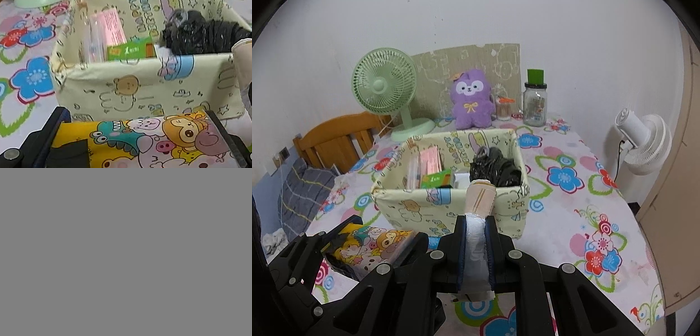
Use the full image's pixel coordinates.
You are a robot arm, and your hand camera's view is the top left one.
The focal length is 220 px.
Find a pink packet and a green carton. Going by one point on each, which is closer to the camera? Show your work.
Pink packet: pixel (111, 32), depth ~ 28.2 cm
Green carton: pixel (130, 50), depth ~ 24.0 cm
Comparison: 24.0 < 28.2
Closer: green carton
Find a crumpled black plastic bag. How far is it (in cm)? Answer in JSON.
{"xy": [206, 36], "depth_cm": 23.1}
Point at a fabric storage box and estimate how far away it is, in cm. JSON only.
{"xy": [149, 85], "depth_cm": 17.9}
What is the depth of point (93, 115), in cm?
19.3
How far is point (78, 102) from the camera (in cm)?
17.9
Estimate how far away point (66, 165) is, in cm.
7.4
